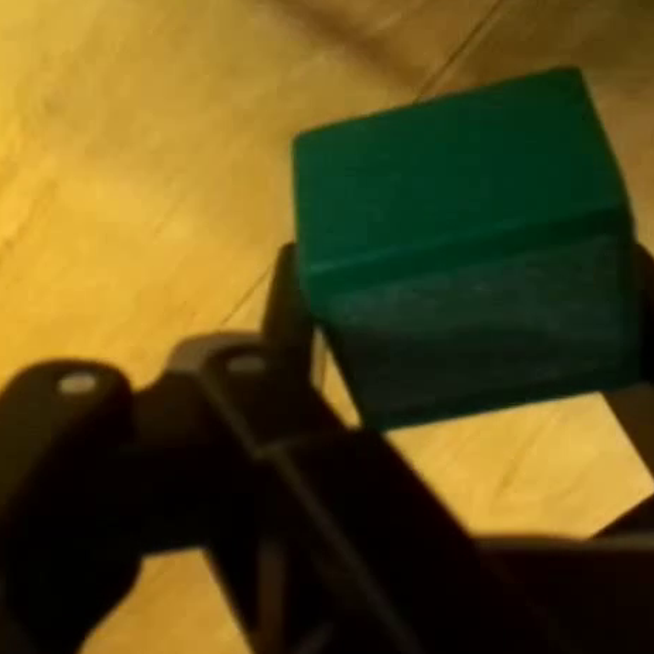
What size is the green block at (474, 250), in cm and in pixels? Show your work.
Physical span ≈ 4.4 cm
Endpoints: (301, 282), (633, 221)
Apparent span = sqrt((633 - 301)^2 + (282 - 221)^2) = 338 px
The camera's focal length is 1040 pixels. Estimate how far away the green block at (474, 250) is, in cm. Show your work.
Distance from the camera = focal length * physical span / apparent span = 1040 * 4.4 / 338 = 13.5 cm
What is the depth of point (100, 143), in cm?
25.3
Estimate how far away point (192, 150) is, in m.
0.25
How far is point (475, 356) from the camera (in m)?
0.15
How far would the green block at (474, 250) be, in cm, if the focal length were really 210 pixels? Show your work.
Distance from the camera = focal length * physical span / apparent span = 210 * 4.4 / 338 = 2.7 cm
